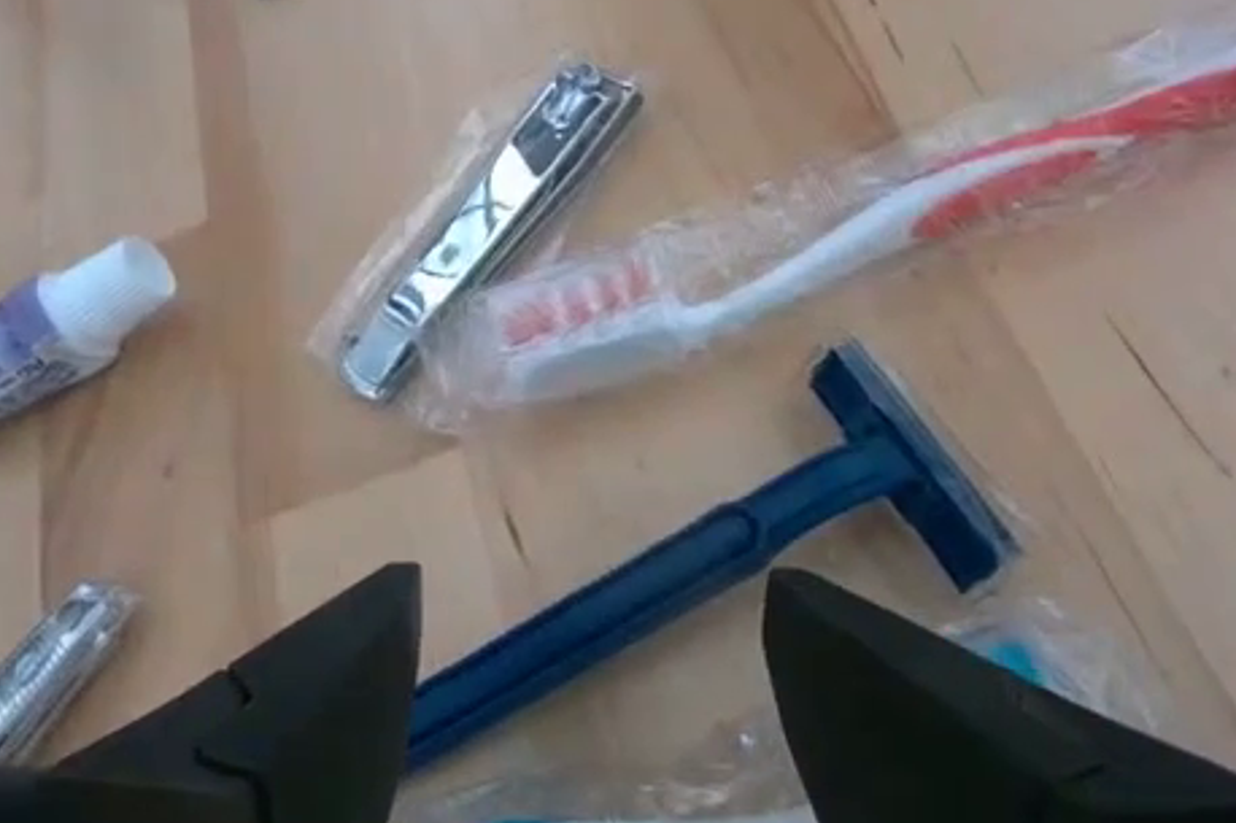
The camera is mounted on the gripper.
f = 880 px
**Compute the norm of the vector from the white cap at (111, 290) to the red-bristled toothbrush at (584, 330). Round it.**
About 4 inches

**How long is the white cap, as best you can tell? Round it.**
About 1 inch

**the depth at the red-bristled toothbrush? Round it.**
About 6 inches

